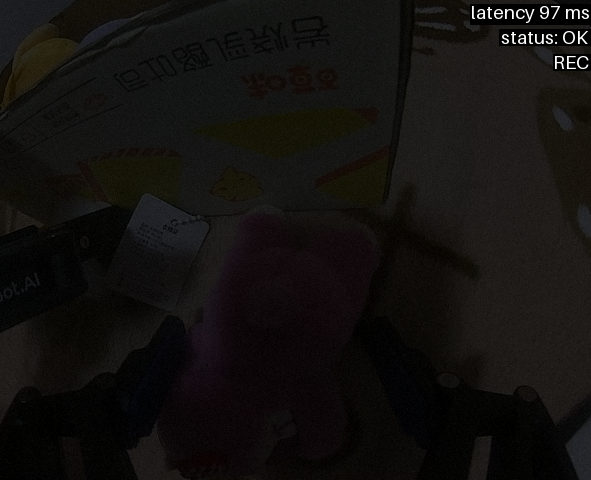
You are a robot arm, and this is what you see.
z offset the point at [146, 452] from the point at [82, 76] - 5.4 centimeters
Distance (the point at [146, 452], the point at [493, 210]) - 21.6 centimeters
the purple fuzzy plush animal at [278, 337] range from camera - 8.4 centimeters
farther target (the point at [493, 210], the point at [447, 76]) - the point at [447, 76]
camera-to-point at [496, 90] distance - 14.9 centimeters
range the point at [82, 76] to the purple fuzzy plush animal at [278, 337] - 9.5 centimeters
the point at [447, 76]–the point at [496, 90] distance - 3.6 centimeters
